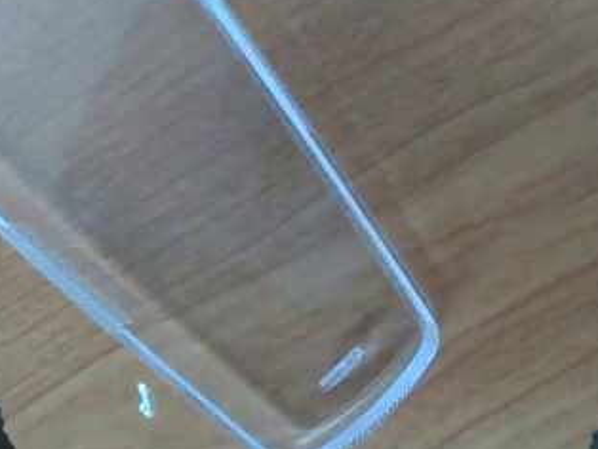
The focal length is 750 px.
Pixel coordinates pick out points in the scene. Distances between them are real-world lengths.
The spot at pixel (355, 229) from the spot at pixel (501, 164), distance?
1.1 inches

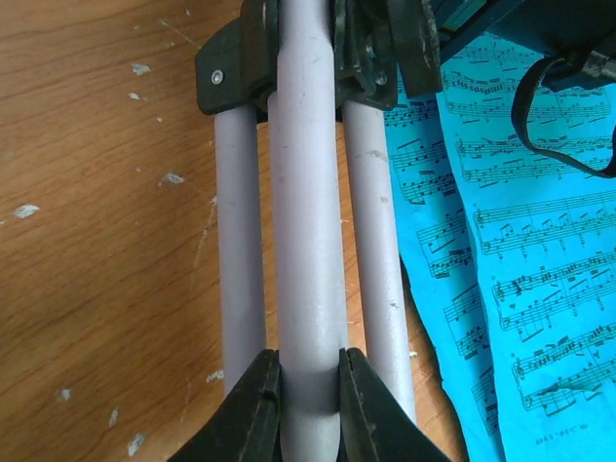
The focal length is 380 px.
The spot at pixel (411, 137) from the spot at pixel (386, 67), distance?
4.0 inches

